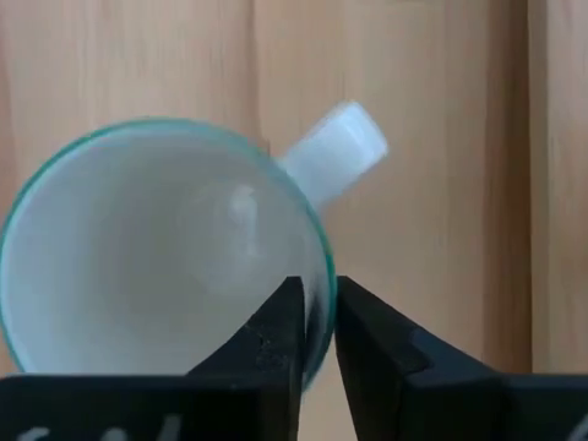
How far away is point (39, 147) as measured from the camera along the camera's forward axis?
0.642ft

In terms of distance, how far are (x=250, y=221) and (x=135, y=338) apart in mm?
60

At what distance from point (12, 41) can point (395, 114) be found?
0.627 feet

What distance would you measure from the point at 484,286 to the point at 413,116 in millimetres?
92

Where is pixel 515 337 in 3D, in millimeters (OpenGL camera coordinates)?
(113, -60, -206)

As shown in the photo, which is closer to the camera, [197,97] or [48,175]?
[48,175]

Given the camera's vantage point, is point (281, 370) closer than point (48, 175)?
Yes

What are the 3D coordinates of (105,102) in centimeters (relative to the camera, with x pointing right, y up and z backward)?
(-9.3, 5.8, -19.5)

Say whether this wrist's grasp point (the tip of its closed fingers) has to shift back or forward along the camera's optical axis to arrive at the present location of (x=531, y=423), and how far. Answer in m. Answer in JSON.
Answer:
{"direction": "back", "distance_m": 0.072}

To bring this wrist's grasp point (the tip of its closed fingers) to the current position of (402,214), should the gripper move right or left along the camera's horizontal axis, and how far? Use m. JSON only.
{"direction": "right", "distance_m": 0.046}

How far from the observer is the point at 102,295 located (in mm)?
124

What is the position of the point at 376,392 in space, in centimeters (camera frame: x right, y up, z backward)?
(1.5, -3.2, -7.4)

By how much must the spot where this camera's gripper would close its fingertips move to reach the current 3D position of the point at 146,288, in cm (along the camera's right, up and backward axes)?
(-5.9, -0.5, -2.9)

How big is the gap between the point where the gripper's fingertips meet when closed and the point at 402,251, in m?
0.10

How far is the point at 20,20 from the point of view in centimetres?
19.1

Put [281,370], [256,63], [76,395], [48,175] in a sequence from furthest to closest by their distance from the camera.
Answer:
1. [256,63]
2. [48,175]
3. [281,370]
4. [76,395]

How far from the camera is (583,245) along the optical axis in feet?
0.52

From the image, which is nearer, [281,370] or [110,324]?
[281,370]

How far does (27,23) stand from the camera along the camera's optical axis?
0.628 ft

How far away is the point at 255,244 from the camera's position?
0.529 ft

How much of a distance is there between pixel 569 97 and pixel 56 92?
22.6cm

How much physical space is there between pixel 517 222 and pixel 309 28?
0.14 m

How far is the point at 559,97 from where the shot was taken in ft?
0.51

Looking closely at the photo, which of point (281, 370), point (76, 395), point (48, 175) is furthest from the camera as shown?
point (48, 175)

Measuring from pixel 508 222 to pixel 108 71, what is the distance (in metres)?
0.21

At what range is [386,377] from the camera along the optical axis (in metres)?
0.07

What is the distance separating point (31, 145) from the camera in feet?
0.64
